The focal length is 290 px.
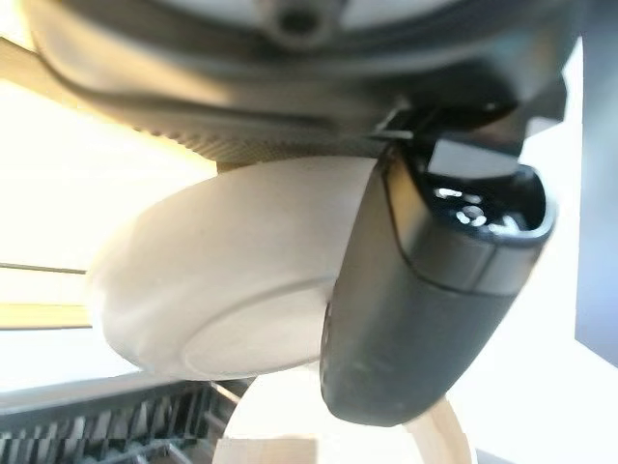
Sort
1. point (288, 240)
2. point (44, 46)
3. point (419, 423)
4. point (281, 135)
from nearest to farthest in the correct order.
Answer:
1. point (44, 46)
2. point (281, 135)
3. point (288, 240)
4. point (419, 423)

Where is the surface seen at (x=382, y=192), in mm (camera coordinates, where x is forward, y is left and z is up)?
(60, -12, 11)

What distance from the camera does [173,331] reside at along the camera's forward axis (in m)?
0.106

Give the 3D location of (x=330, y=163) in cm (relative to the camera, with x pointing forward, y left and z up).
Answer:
(8.7, -0.2, 2.5)

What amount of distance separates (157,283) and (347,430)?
19.4 cm

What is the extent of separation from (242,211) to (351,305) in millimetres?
45

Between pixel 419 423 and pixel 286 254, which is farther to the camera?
pixel 419 423

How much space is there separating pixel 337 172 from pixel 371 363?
0.177ft

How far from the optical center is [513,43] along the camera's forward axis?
0.137 feet

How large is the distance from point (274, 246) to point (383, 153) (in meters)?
0.045

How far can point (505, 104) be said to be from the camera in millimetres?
51

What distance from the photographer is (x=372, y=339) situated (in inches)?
2.79

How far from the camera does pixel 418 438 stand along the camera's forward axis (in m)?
0.203

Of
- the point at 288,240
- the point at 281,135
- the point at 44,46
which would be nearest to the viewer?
the point at 44,46

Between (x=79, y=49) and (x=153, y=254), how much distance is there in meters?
0.067

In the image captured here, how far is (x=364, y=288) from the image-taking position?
2.70 inches

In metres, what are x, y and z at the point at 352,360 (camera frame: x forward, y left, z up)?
(0.078, -0.008, -0.030)

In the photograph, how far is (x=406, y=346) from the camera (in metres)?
0.068

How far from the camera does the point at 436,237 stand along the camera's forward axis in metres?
0.052

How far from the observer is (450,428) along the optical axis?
195 mm

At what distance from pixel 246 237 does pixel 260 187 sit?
0.053 ft

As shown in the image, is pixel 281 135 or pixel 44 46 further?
pixel 281 135
